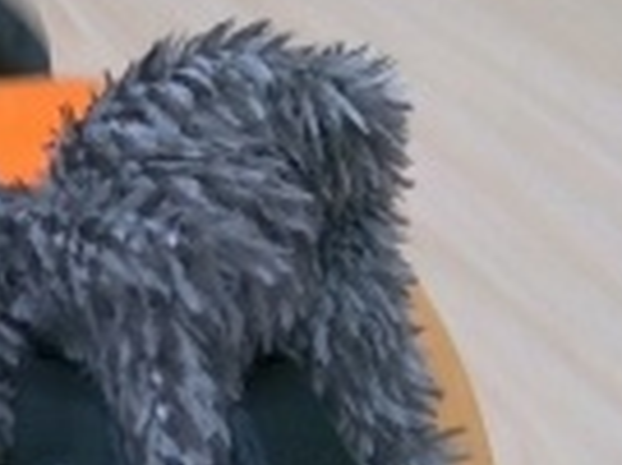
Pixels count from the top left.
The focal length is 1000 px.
1. Is the distance from the camera to the spot at (509, 296) smaller than the distance from the camera to the spot at (596, 154)?
yes
2. camera to the spot at (518, 246) distance pls
30.8 cm
3. From where this photo was taken, how far away is the spot at (375, 402)?
10.0 cm
4. What is the distance between the camera and the spot at (103, 186)?
8.9 cm
5. Do you think the spot at (582, 315) or the spot at (214, 462) is closer to the camera?
the spot at (214, 462)
